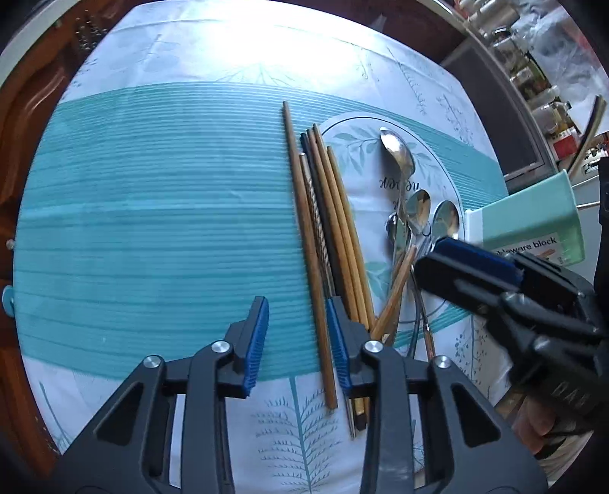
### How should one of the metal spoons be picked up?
Grip it gently by the handle

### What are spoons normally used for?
Spoons are normally used for eating, stirring or serving food.

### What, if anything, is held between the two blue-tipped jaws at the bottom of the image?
A brown wooden stick

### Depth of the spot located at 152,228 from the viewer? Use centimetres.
The z-distance from the camera to the spot located at 152,228 is 12.7 cm.

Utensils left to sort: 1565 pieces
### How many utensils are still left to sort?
There are 1565 pieces left to sort.

